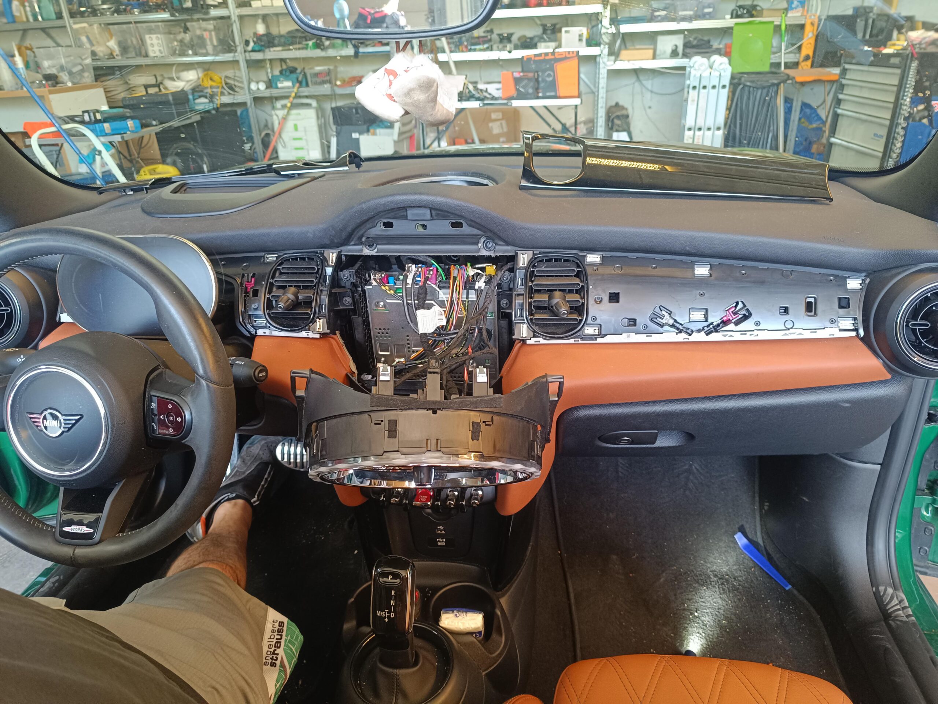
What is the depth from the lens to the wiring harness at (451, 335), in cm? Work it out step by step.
Edges: (452, 265), (452, 396)
Physical span across the view ≈ 18.1 cm
Apparent span = 396 - 265 = 131 px
Focal length ≈ 650 px
Depth = focal length * physical span / apparent span = 650 * 18.1 / 131 = 89.8 cm
